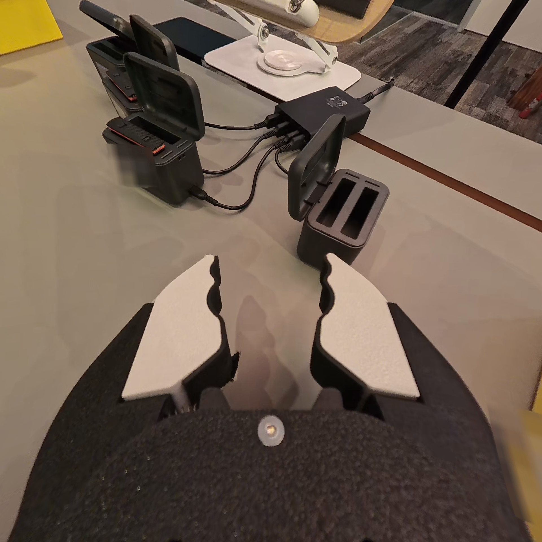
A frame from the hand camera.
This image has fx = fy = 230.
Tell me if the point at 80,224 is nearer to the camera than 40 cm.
yes
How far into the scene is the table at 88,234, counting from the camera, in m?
about 0.21 m
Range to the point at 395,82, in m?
about 1.80 m
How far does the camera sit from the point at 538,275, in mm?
about 213 mm
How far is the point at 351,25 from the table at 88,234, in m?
about 0.31 m
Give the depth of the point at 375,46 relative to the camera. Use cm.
about 212 cm
